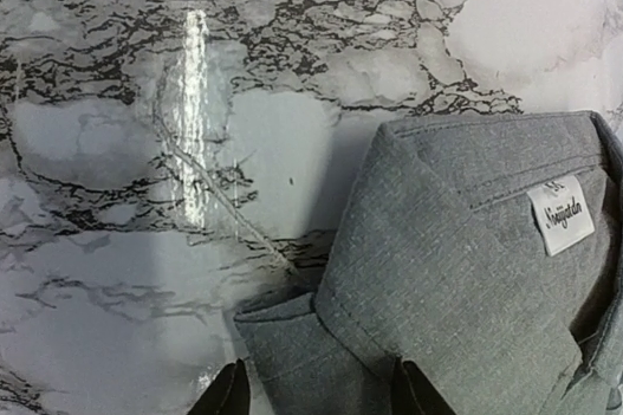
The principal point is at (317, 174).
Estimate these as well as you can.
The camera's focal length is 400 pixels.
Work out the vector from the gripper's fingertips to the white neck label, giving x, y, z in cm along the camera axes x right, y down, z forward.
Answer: [8.3, -4.1, 2.7]
